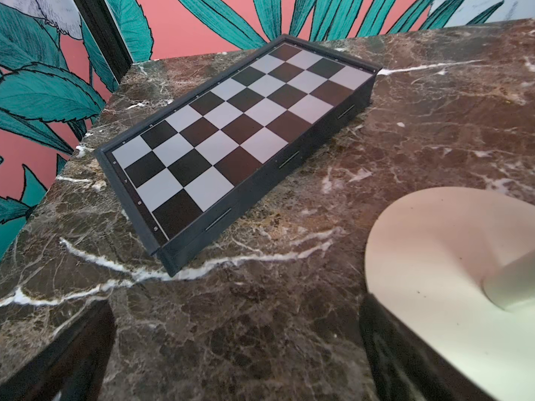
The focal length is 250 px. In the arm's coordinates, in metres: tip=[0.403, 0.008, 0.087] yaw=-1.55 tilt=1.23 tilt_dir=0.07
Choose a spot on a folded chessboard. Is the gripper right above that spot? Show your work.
Folded chessboard: at (232, 135)
Where the gripper would land: (254, 351)
Gap right in the image ≈ -0.007 m
Gap up in the image ≈ 0.138 m
Image right, in the arm's axes = (cos(yaw), sin(yaw)) = (cos(-1.55), sin(-1.55)) = (0.021, -1.000)
Image up, in the arm's axes = (-sin(yaw), cos(yaw)) = (1.000, 0.021)
Move = gap right × image right + gap up × image up = -0.007 × (0.021, -1.000) + 0.138 × (1.000, 0.021) = (0.138, 0.010) m
Goal = tip + move = (0.403, 0.008) + (0.138, 0.010) = (0.541, 0.018) m
Distance to move = √(0.138² + 0.010²) = 0.138 m
Lined up (within 0.02 m)? 0.138 ≥ 0.02, so no
